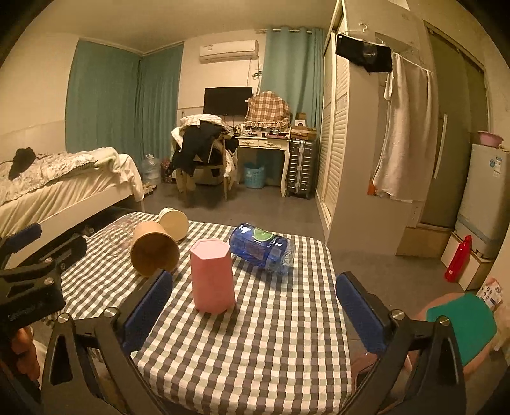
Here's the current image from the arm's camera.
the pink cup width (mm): 56
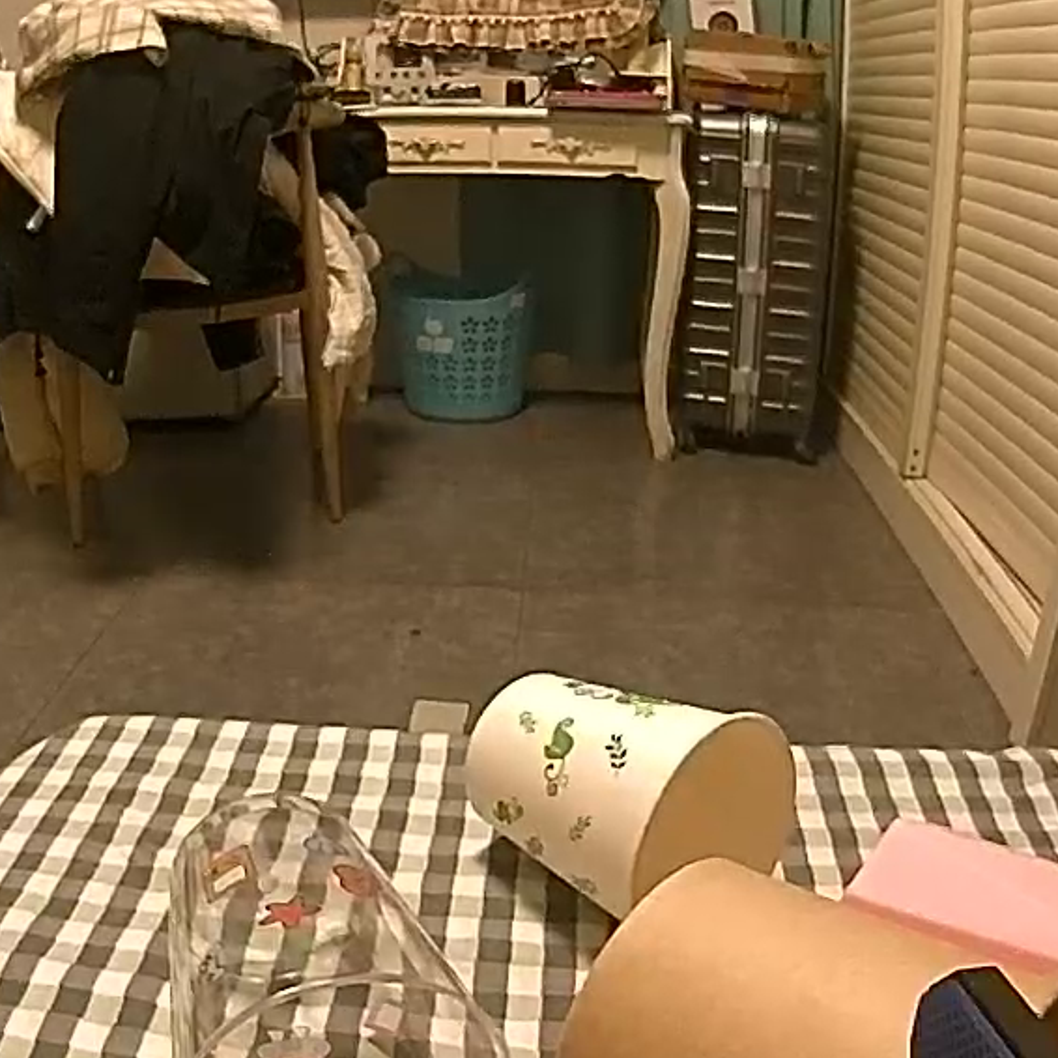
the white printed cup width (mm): 60
